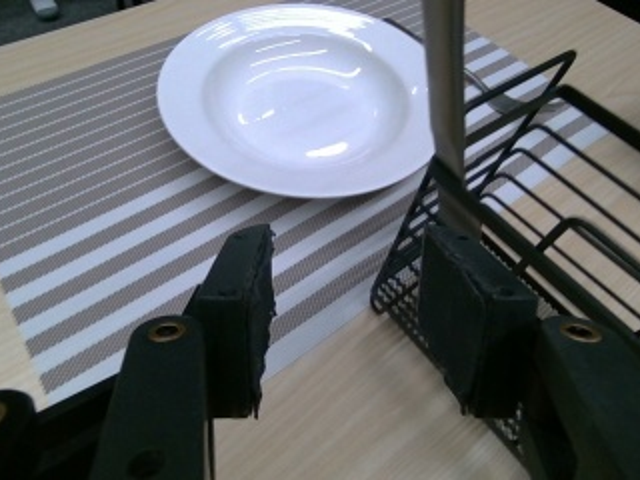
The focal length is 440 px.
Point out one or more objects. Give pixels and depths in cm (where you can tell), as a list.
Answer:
- white plate [297, 95]: 34.6 cm
- black wire basket [399, 281]
- striped placemat [91, 201]: 28.3 cm

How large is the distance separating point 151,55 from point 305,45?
13.4 cm

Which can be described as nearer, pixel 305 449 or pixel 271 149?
pixel 305 449

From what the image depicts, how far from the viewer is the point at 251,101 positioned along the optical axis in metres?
0.34

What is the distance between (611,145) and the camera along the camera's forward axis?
0.36m

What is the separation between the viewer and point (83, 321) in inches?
9.41

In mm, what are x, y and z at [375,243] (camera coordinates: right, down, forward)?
(36, 2, 285)

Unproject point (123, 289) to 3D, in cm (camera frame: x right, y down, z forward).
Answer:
(-11.5, 2.9, 25.1)

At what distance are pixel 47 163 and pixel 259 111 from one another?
15.5 centimetres

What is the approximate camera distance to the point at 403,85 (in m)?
0.34

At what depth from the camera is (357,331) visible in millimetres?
251

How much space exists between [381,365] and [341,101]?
0.688 feet

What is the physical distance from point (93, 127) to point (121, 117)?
2.2cm

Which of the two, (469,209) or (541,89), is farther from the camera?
(541,89)

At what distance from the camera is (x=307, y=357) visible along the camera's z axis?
0.789ft

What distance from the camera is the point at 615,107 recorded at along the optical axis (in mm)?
388

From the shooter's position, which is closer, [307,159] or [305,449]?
[305,449]

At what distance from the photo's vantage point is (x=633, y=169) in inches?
13.64
